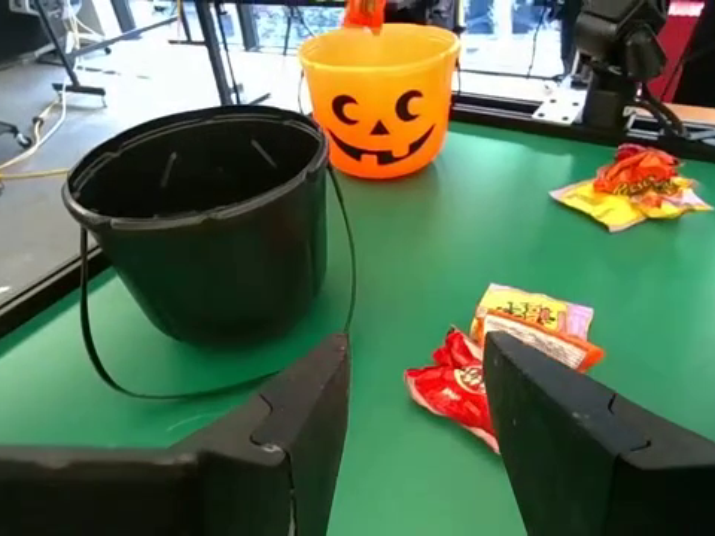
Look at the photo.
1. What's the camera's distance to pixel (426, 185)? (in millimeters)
543 millimeters
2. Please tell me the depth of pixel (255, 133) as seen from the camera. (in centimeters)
40.7 centimeters
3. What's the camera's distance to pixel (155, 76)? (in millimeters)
3756 millimeters
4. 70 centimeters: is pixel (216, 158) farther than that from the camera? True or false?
false
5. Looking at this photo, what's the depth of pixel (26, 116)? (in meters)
3.342 meters
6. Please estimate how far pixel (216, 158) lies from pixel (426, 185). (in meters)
0.236 meters
